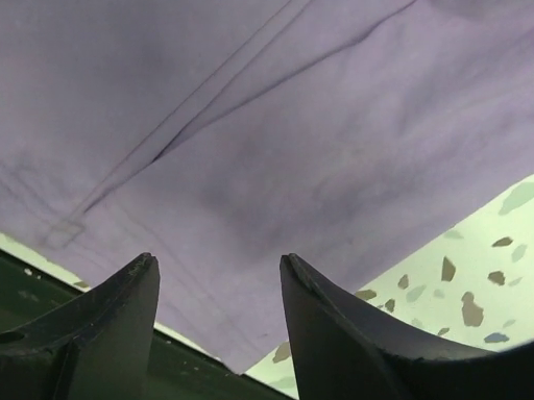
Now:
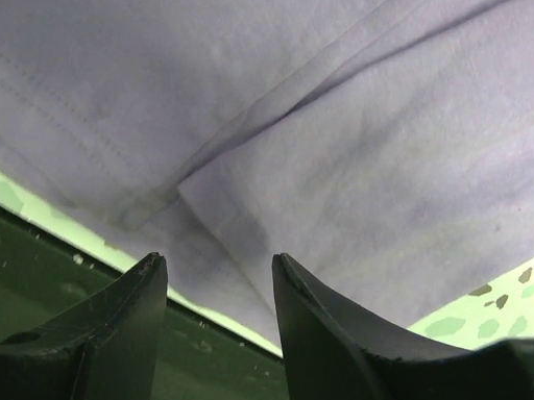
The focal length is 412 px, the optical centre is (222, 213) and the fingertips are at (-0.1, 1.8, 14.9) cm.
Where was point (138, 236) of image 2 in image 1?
[67, 254]
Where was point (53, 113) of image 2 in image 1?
out of view
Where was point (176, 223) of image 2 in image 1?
[95, 242]
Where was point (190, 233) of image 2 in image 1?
[108, 250]
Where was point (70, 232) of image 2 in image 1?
[20, 252]
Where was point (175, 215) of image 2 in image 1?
[93, 236]
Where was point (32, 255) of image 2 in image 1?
out of view
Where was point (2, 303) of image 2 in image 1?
out of view
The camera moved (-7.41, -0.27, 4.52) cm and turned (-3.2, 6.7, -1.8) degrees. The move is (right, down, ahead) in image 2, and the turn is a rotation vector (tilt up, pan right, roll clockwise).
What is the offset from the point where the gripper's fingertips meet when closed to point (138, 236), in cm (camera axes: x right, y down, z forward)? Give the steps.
Match in image 1: (67, 254)
Lens distortion: small
Corrected for the turn = (67, 254) rotated by (3.2, -6.7, 1.8) degrees = (9, 227)
Shift in x = 9 - 138 = -129 px
Pixels from centre = 9 - 222 = -213 px
Depth = (focal length * move right - pixels from centre * move ahead) / shift = (412 * (-7.41) - (-213) * 4.52) / (-129) = (-3052.92 - (-962.76)) / (-129) = -2090.16 / (-129) = 16.2 cm
Right of the camera = (x - centre x) * depth / focal length = (138 - 222) * 16.2 / 412 = -3.3 cm
Down from the camera = (y - centre y) * depth / focal length = (236 - 213) * 16.2 / 412 = 0.9 cm
Offset = (right, down, depth) - fingertips = (-3.3, 0.9, 16.2) - (-0.1, 1.8, 14.9) = (-3.2, -0.9, 1.3) cm
If I closed now, would that point be between the fingertips? maybe
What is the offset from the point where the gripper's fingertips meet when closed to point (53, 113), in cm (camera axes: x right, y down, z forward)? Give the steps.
Match in image 1: out of view, so can't triangulate
Depth by eye: about 13.0 cm
Right of the camera = (x - centre x) * depth / focal length = (53 - 222) * 13.0 / 412 = -5.3 cm
Down from the camera = (y - centre y) * depth / focal length = (113 - 213) * 13.0 / 412 = -3.2 cm
Offset = (right, down, depth) - fingertips = (-5.3, -3.2, 13.0) - (-0.1, 1.8, 14.9) = (-5.2, -5.0, -1.9) cm
If I closed now, would that point be between the fingertips? no
